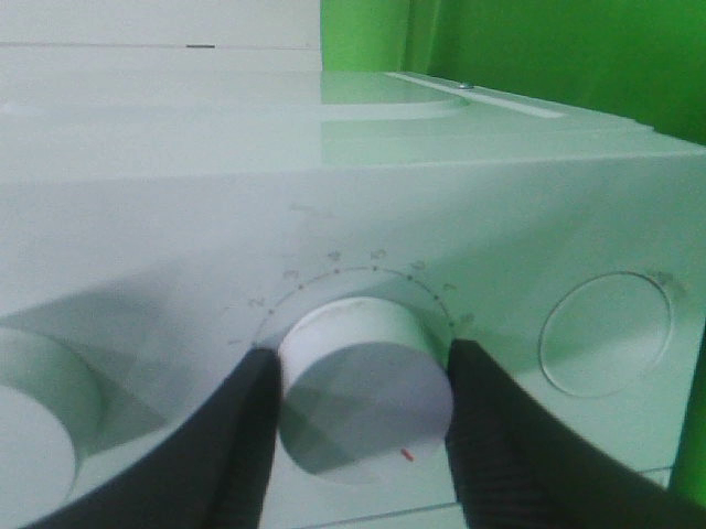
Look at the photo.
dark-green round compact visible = 0.
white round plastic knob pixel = (364, 380)
